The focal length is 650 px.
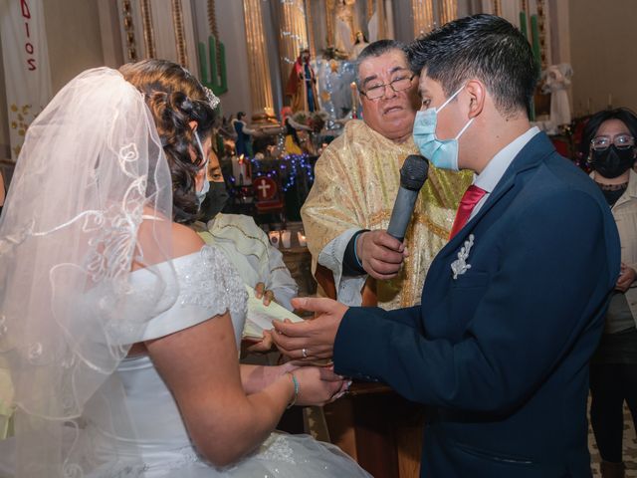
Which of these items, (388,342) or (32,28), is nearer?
(388,342)

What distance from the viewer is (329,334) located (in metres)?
1.62

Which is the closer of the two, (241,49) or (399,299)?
(399,299)

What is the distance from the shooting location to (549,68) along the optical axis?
31.3 ft

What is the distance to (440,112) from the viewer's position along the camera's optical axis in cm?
160

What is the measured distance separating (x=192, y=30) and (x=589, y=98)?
6.00 meters

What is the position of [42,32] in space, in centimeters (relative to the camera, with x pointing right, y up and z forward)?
(-223, 166, 525)

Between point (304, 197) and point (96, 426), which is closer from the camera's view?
point (96, 426)

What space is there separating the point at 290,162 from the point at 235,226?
4425mm

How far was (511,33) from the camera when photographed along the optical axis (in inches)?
60.4

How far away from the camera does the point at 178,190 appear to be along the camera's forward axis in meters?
1.53

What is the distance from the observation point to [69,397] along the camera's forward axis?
4.50 feet

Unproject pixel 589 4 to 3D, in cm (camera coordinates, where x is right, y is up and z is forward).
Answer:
(403, 348, 968)

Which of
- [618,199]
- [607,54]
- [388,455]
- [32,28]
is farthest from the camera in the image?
[607,54]

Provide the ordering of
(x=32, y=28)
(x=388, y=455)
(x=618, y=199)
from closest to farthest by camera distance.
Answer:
(x=388, y=455) → (x=618, y=199) → (x=32, y=28)

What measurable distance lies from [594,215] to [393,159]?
5.06 feet

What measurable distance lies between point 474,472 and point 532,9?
33.1 ft

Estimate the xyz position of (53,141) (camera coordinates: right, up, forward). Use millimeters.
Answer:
(-598, 219, 1468)

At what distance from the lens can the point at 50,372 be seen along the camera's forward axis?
137 cm

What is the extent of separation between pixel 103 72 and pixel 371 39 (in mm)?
9965

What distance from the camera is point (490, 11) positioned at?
9945 mm

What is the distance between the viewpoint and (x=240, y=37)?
33.6 feet

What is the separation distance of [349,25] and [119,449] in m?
10.3
